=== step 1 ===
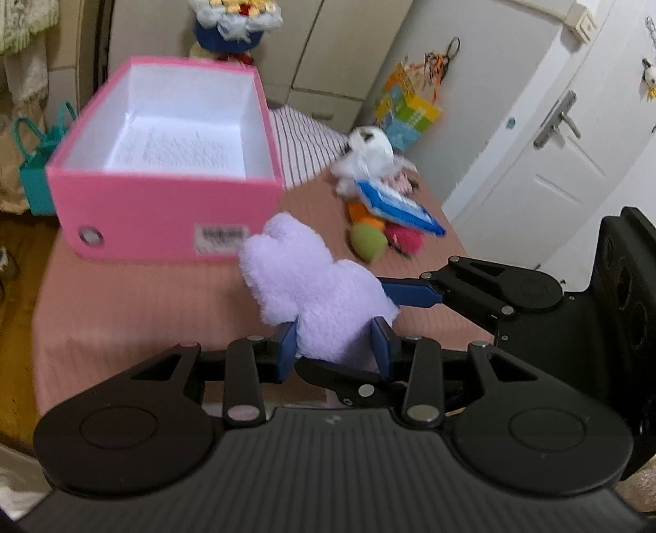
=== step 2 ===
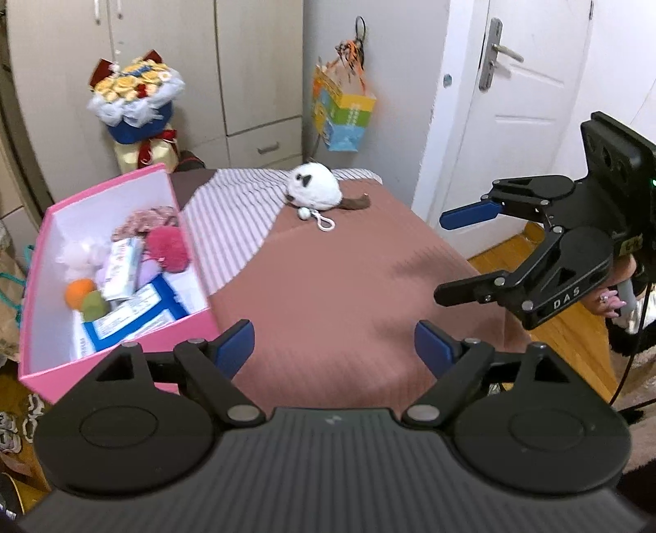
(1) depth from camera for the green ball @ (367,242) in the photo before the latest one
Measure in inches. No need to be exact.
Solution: 14
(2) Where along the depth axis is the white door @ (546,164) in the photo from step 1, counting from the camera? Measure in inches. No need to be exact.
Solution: 31
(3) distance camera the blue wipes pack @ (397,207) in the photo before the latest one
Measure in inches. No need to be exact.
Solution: 14
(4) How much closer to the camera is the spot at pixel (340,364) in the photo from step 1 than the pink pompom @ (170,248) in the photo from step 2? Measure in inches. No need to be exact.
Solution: 8
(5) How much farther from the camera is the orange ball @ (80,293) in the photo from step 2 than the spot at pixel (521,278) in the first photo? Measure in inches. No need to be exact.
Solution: 4
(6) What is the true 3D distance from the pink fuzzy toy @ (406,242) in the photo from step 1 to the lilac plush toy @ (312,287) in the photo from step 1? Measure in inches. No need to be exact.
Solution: 10
